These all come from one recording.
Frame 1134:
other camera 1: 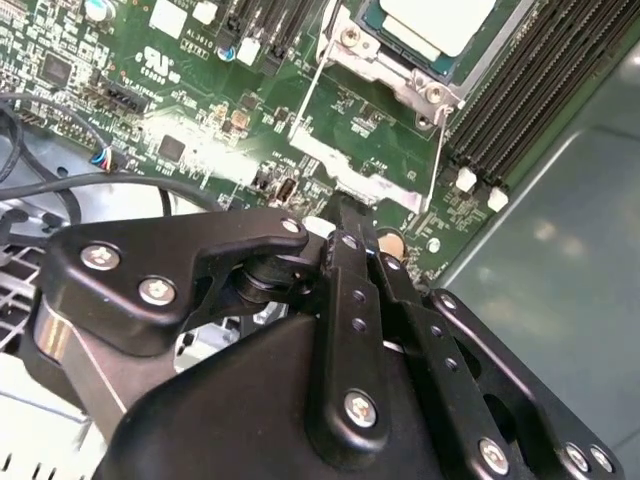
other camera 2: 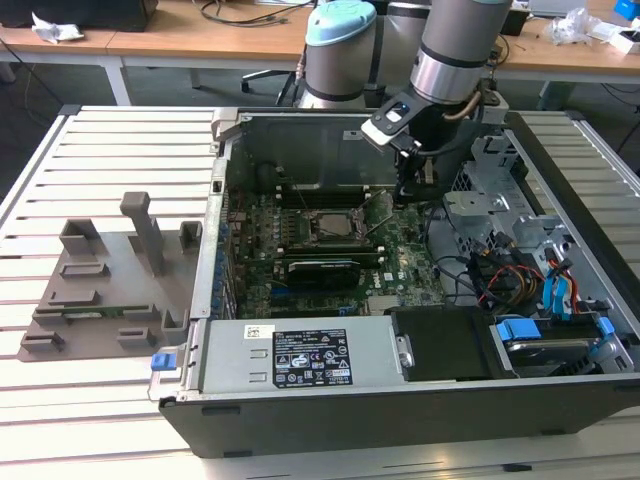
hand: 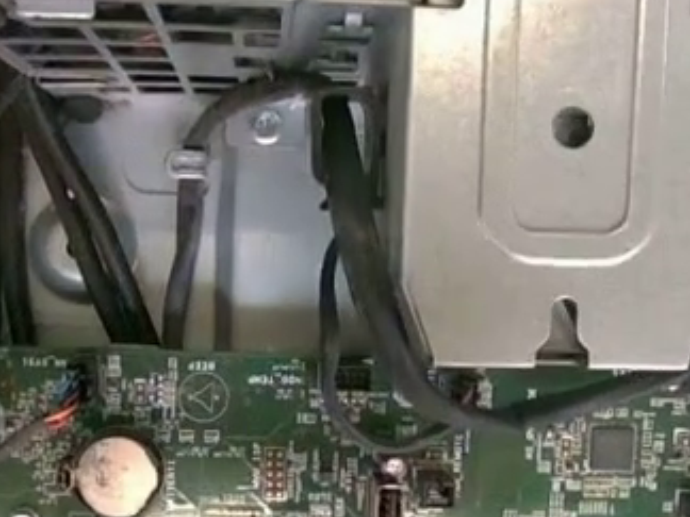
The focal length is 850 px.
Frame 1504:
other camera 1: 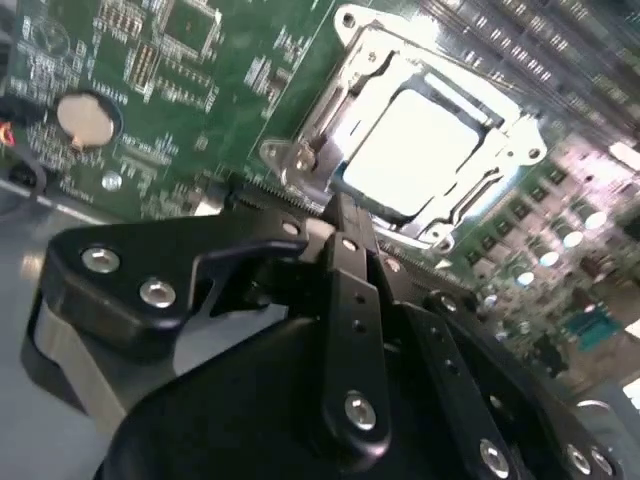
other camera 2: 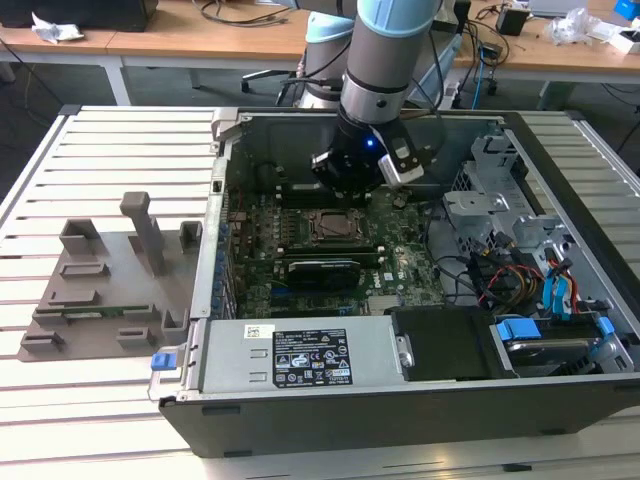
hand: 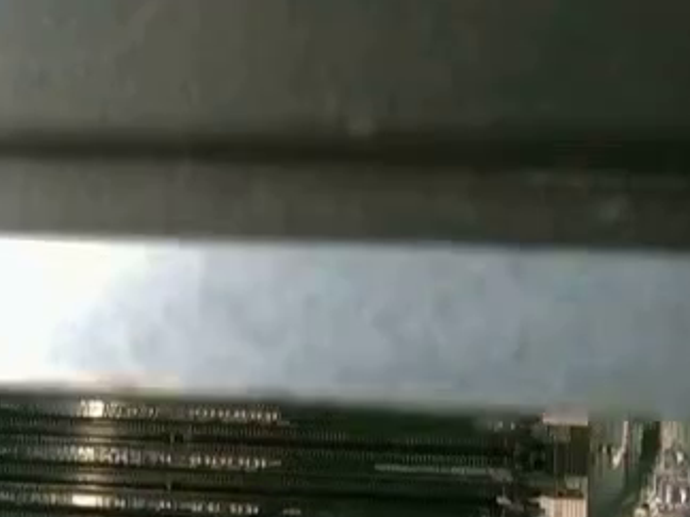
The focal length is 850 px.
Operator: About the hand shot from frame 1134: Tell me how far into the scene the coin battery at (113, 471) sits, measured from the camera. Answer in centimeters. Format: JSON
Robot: {"result_cm": 19.8}
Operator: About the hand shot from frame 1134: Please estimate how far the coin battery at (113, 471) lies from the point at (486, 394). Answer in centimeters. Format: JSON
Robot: {"result_cm": 9.4}
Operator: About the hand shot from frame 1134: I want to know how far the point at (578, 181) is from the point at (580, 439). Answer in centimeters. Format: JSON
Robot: {"result_cm": 10.7}
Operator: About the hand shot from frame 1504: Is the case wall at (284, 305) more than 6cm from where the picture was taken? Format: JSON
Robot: {"result": false}
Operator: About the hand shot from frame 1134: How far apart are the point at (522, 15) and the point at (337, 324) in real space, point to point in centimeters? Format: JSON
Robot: {"result_cm": 9.8}
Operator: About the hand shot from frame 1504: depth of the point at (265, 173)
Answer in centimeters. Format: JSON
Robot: {"result_cm": 3.6}
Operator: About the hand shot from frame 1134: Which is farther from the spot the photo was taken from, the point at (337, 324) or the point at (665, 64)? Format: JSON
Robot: {"result": "point at (337, 324)"}
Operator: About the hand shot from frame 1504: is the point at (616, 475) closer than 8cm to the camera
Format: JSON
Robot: {"result": false}
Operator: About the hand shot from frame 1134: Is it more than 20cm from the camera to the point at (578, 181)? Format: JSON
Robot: {"result": false}
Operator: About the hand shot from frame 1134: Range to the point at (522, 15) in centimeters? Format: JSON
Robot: {"result_cm": 12.7}
